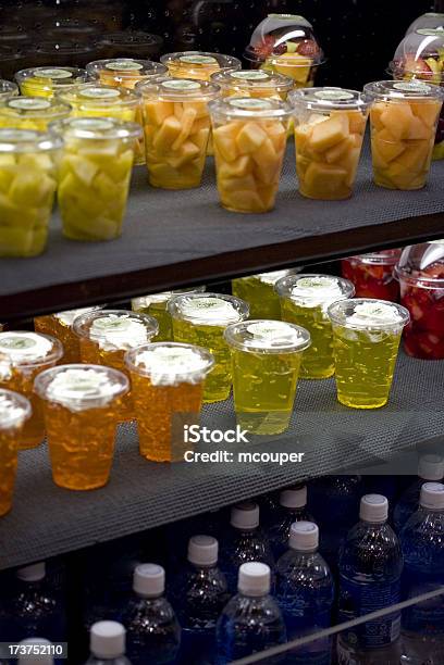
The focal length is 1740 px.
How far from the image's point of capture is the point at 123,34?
11.5 ft

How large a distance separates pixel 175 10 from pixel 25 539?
1.41 meters

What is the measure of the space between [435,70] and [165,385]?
3.27ft

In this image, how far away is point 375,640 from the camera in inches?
133

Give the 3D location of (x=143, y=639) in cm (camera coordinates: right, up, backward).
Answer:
(-13, -51, -291)

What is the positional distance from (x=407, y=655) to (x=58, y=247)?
56.3 inches

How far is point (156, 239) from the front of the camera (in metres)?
2.61

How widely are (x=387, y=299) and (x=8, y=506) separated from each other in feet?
4.46

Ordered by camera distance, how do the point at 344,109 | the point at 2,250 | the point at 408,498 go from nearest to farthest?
the point at 2,250 < the point at 344,109 < the point at 408,498

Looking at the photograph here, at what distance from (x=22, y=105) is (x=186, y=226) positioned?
1.03 ft

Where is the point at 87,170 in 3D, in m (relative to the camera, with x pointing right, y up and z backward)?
(-0.19, 0.23, -2.52)

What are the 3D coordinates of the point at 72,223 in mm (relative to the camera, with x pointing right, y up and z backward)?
(-221, 162, -2575)

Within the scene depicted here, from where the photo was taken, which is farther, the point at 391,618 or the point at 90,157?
the point at 391,618

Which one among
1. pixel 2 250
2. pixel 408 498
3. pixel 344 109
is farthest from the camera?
pixel 408 498

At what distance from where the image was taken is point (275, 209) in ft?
9.46

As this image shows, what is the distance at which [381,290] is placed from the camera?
377 cm

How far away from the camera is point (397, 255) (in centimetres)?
374

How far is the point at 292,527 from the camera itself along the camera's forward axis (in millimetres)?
3136

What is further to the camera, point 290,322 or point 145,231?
point 290,322

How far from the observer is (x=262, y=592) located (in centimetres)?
291

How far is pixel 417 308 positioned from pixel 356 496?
1.36 ft

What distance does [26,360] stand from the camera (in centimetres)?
282
